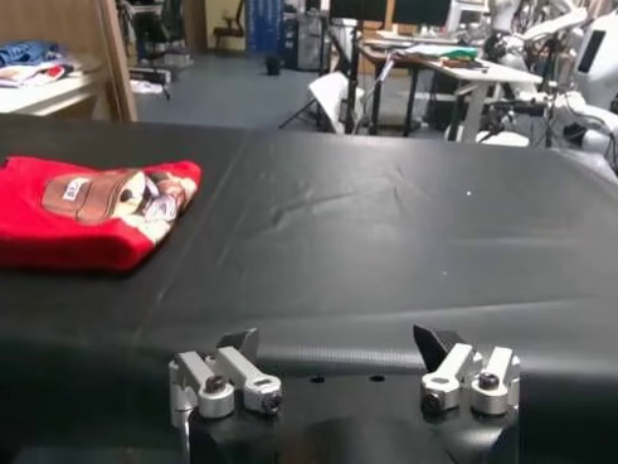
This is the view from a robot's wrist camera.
Can you see the T-shirt?
yes
How far does the point at [383, 201] lie from the point of view of this shot?
1.8 ft
